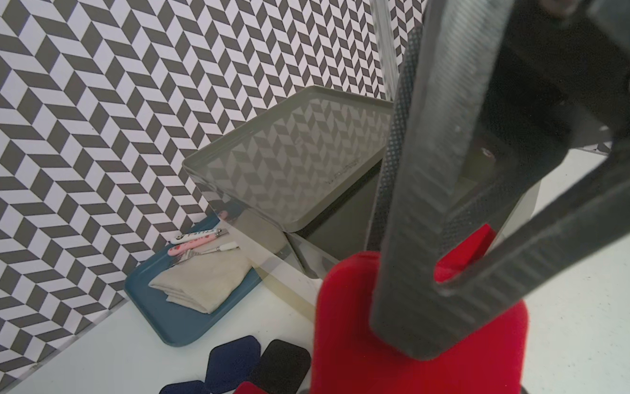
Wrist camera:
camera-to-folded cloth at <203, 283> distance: 52.4 cm.
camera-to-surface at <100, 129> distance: 53.7 cm.
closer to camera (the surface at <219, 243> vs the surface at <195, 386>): The surface at <195, 386>.
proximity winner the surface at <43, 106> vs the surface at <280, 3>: The surface at <43, 106>.
